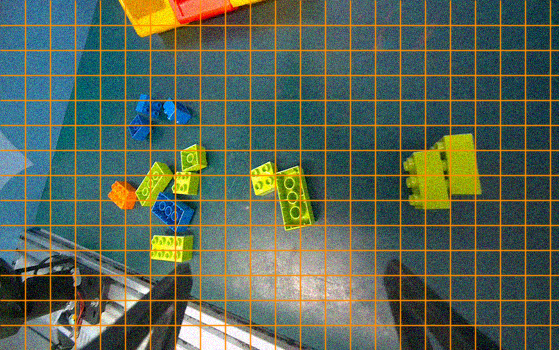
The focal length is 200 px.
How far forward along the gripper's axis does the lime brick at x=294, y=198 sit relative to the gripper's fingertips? Approx. 12.8 centimeters.
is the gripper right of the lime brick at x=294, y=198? nope
